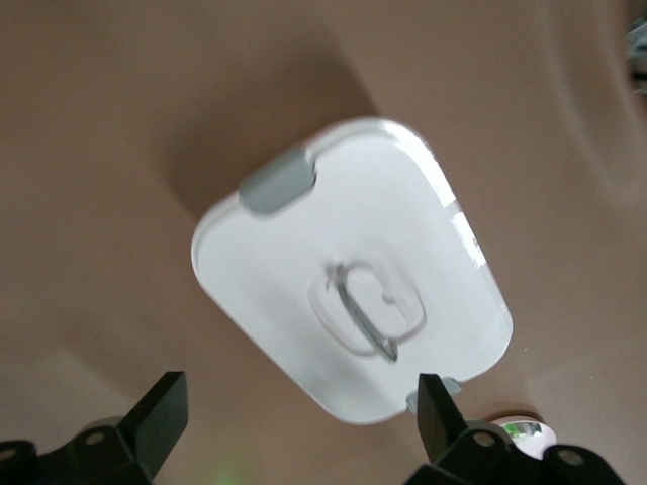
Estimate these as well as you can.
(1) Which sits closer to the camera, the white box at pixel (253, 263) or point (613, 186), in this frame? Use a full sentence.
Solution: Between the white box at pixel (253, 263) and point (613, 186), the one more in the foreground is the white box at pixel (253, 263).
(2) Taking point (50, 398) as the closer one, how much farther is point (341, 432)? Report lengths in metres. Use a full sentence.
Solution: From the camera, point (341, 432) is more distant than point (50, 398) by 0.100 metres.
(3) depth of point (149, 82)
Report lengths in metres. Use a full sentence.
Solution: Point (149, 82) sits 0.417 metres from the camera.
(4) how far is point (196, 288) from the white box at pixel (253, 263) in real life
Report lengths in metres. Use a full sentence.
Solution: The Euclidean distance from the white box at pixel (253, 263) to point (196, 288) measures 0.227 metres.
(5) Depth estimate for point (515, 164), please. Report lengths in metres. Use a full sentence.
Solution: From the viewpoint of this photo, point (515, 164) is 0.496 metres away.
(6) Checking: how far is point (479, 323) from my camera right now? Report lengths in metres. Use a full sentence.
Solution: The distance from the camera to point (479, 323) is 0.413 metres.
